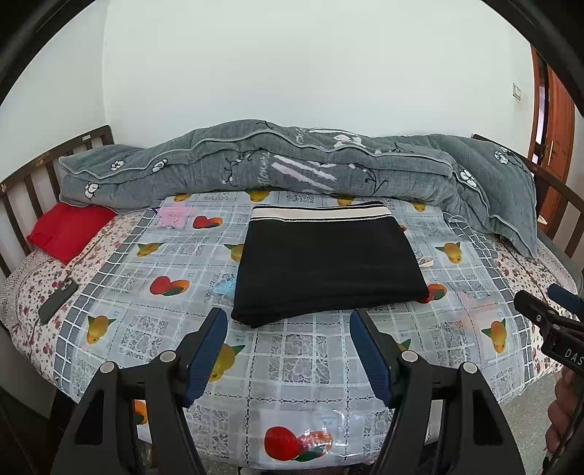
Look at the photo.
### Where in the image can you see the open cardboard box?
not found

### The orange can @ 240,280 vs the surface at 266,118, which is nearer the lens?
no orange can in view

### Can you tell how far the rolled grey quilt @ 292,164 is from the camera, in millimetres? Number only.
574

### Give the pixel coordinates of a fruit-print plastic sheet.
285,365

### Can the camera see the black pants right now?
yep

